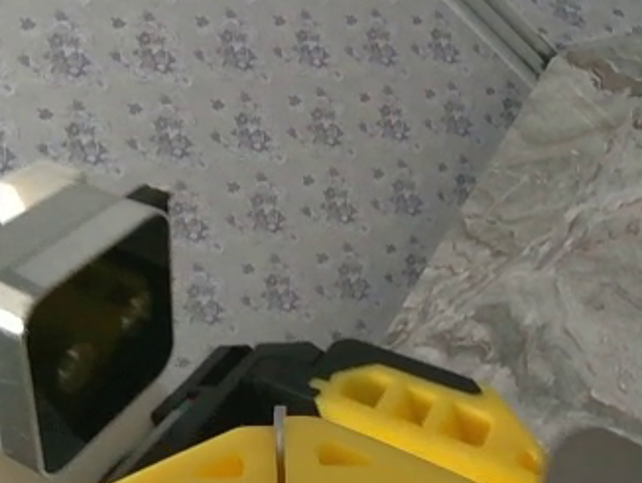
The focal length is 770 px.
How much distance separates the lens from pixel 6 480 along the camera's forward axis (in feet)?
0.497

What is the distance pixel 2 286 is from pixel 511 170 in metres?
0.743

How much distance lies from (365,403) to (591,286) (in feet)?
1.584

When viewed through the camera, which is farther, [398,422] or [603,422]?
[603,422]

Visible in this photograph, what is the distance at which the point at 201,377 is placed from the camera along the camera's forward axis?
0.208 meters

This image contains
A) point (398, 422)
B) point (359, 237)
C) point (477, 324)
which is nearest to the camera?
point (398, 422)

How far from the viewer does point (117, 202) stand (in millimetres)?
150

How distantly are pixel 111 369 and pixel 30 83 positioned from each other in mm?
626

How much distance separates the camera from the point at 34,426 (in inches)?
5.32

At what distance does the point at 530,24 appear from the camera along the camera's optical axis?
0.911 metres

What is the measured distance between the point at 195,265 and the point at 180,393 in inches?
23.40

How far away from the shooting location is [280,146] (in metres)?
0.823

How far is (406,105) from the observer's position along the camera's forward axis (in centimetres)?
88.7

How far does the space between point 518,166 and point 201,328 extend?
0.369m

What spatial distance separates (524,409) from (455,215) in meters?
0.281

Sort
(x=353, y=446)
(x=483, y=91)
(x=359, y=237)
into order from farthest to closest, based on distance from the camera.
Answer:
(x=483, y=91)
(x=359, y=237)
(x=353, y=446)

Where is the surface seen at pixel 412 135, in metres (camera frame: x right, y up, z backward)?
(0.105, 0.124, -0.894)

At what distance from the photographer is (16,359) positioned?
0.418ft

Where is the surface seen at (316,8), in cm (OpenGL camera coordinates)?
(-0.5, 25.5, -82.9)

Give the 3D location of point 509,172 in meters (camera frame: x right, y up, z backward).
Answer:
(0.197, 0.073, -0.820)

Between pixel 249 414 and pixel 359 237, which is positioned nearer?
pixel 249 414

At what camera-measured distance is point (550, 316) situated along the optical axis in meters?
0.649

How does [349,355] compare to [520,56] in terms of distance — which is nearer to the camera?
[349,355]
